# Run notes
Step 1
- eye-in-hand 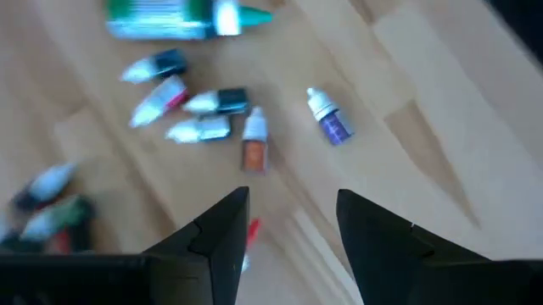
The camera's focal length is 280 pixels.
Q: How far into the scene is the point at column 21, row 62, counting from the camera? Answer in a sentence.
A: The depth is 8.8 in.
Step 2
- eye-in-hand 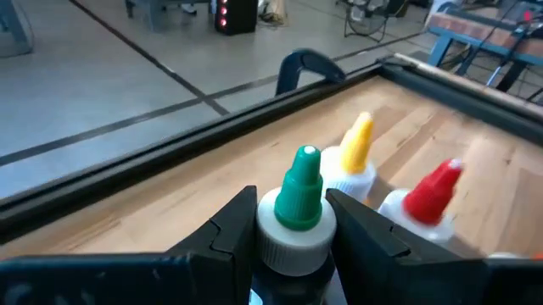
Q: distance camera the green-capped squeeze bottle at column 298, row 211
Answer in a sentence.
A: The green-capped squeeze bottle at column 298, row 211 sits about 3.2 in away.
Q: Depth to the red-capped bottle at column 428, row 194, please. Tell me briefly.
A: Approximately 4.1 in.
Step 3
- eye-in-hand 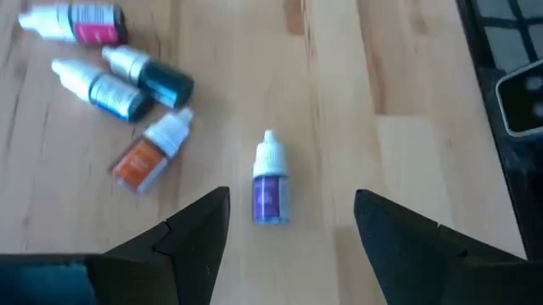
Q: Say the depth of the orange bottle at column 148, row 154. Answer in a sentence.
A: It's roughly 5.1 in from the lens.
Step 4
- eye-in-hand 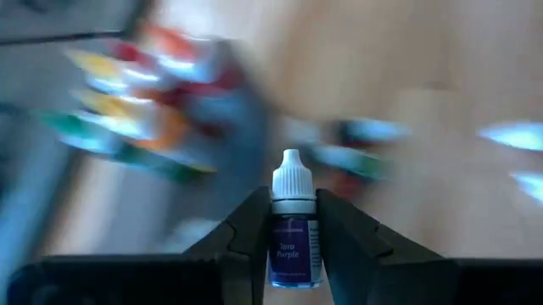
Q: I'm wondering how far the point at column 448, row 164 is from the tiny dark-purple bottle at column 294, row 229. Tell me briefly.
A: Roughly 5.7 in.
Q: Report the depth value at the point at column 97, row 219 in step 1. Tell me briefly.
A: 8.4 in or so.
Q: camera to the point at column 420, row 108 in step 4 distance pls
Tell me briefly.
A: 7.9 in.
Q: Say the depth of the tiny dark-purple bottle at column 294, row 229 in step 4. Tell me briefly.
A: Roughly 3.4 in from the viewpoint.
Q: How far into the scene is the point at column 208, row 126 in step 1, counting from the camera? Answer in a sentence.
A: I'd say 8.0 in.
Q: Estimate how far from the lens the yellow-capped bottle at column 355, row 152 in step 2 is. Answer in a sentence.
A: I'd say 4.9 in.
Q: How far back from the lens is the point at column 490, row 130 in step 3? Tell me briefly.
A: 7.9 in or so.
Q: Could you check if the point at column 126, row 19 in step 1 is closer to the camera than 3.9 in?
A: no
